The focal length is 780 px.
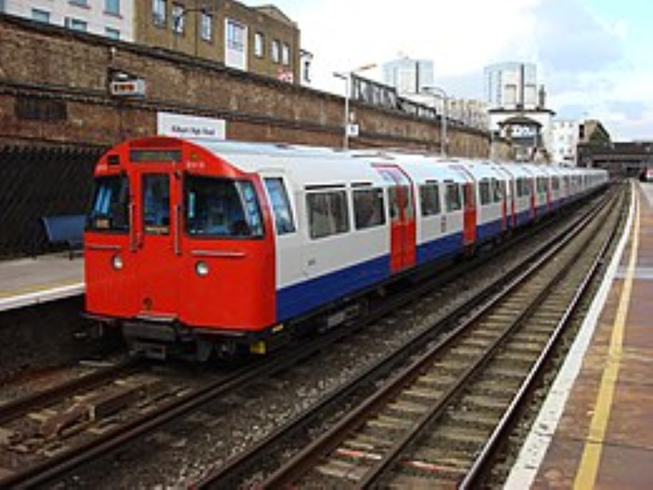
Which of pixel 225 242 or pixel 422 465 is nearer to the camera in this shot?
pixel 422 465

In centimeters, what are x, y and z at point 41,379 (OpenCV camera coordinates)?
(-347, 163, 945)

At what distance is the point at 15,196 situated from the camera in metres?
13.6

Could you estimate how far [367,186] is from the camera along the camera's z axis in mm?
12102

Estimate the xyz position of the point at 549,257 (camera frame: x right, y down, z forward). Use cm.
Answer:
(622, 36, 2166)

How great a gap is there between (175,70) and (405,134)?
968 inches

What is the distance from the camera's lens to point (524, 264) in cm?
2044

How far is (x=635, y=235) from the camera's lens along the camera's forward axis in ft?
87.8

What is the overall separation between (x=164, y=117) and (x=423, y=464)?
1327 cm

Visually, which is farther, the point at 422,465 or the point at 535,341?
the point at 535,341

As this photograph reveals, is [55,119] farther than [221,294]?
Yes

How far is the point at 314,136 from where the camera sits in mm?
28641

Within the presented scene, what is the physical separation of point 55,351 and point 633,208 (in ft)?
138

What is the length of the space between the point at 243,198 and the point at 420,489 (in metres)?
3.74

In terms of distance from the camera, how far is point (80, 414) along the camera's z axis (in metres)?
7.83

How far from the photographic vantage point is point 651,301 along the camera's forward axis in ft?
43.1

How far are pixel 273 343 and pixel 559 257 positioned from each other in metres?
14.9

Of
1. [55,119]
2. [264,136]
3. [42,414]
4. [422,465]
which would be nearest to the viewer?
[422,465]

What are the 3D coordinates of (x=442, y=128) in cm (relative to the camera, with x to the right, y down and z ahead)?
(732, -736, 4906)

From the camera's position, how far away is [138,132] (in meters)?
17.3

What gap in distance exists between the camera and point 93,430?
7.66 meters

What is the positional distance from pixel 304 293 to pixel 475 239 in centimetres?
1069

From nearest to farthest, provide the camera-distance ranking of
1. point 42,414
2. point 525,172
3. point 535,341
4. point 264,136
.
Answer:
point 42,414 < point 535,341 < point 264,136 < point 525,172
